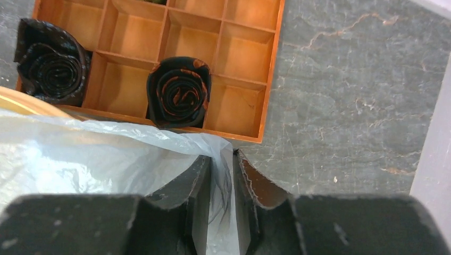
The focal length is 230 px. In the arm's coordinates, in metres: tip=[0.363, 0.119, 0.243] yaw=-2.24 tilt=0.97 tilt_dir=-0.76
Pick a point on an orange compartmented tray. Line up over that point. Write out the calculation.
Orange compartmented tray: at (136, 32)
Where the gripper would land: (205, 149)
Gap right in the image ≈ -0.113 m
Gap up in the image ≈ 0.188 m
Image right, in the arm's axes = (cos(yaw), sin(yaw)) = (cos(-2.24), sin(-2.24)) = (-0.620, -0.784)
Image up, in the arm's axes = (-sin(yaw), cos(yaw)) = (0.784, -0.620)
Move = gap right * image right + gap up * image up = -0.113 * (-0.620, -0.784) + 0.188 * (0.784, -0.620) = (0.217, -0.028) m
Goal = tip + move = (0.363, 0.119) + (0.217, -0.028) = (0.580, 0.091) m
Distance to move = sqrt(0.217^2 + (-0.028)^2) = 0.219 m
Lined up already (within 0.02 m)? 0.219 >= 0.02, so no
